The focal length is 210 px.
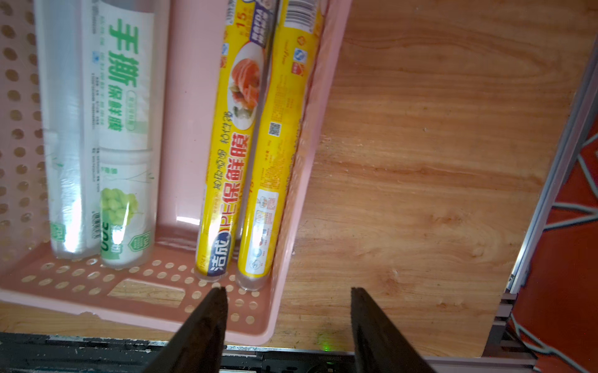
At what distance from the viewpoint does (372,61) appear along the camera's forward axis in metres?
0.22

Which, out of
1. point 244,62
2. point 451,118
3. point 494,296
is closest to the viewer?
point 244,62

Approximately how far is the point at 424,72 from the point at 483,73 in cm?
6.3

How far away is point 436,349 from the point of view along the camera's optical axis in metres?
0.31

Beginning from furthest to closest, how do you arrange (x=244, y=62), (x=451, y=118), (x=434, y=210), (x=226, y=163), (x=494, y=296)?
(x=494, y=296) → (x=434, y=210) → (x=451, y=118) → (x=226, y=163) → (x=244, y=62)

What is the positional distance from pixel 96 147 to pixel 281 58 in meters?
0.19

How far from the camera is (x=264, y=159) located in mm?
199

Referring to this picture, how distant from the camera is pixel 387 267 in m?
0.28

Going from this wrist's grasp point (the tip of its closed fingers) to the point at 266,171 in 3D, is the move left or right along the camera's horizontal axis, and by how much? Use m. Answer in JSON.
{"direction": "left", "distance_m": 0.027}

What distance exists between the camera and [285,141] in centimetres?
19.5

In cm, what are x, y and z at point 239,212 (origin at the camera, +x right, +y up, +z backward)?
(-5.9, -2.9, -22.7)

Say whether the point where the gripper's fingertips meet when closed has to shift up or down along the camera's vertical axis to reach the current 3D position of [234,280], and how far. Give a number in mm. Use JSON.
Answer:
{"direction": "down", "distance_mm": 53}

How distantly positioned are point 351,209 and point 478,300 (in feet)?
0.74

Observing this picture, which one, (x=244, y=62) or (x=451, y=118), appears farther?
(x=451, y=118)

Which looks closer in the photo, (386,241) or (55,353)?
(386,241)

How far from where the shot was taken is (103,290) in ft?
0.66

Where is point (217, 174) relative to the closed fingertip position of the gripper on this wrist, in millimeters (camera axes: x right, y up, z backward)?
(-74, 59, -106)

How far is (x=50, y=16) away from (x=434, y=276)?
46.3 cm

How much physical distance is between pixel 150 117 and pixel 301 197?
157 mm

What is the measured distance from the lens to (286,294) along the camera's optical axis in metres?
0.28

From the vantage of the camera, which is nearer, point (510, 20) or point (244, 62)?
point (244, 62)

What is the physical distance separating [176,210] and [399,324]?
0.33 meters

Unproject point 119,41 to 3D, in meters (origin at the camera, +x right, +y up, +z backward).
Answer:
(-0.138, 0.105, -0.166)

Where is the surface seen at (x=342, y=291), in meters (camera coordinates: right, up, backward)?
(0.066, -0.136, -0.283)

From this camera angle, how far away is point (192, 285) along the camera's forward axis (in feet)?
0.74

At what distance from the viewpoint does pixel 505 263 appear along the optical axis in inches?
10.89

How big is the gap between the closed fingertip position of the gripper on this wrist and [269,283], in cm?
15.6
